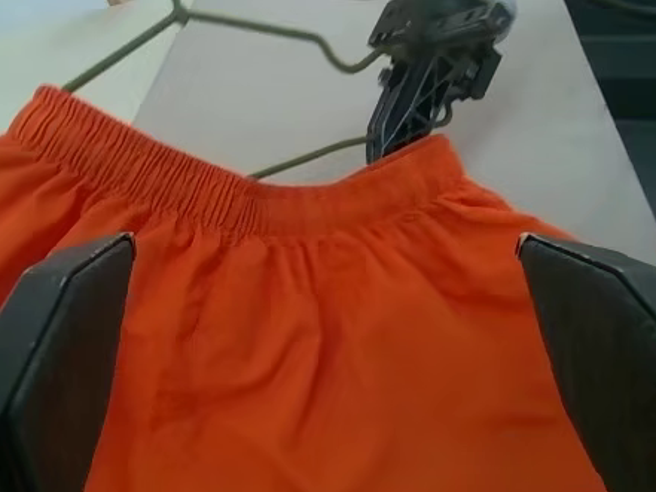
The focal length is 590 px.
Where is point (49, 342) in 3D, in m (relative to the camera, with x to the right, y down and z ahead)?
(-0.032, 0.011, 0.065)

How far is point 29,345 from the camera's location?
0.063 meters

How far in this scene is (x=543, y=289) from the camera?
0.103 m

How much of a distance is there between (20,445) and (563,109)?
0.412 meters

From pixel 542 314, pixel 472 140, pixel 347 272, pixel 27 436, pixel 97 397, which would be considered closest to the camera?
pixel 27 436

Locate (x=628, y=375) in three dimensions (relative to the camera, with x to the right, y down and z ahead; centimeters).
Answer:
(3.8, 1.6, 7.8)

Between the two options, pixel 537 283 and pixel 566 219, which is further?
pixel 566 219

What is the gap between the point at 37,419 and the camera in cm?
6.2

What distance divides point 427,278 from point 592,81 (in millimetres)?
230

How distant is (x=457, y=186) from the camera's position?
0.321 m

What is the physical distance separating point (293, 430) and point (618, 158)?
255 millimetres

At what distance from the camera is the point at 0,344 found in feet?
0.209

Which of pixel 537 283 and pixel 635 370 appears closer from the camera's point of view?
pixel 635 370

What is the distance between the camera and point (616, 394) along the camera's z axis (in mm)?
81

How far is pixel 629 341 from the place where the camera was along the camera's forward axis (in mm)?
78

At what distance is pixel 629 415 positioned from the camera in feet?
0.258

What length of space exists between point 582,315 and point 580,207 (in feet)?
0.904

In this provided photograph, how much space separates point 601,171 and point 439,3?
14.2 cm

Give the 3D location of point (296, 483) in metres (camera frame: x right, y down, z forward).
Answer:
(-0.013, 0.098, 0.244)

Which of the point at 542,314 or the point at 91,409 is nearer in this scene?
the point at 91,409

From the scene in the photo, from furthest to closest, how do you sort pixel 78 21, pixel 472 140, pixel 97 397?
pixel 78 21 > pixel 472 140 > pixel 97 397

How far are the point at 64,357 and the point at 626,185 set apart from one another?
34.8 centimetres

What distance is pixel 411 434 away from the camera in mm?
254
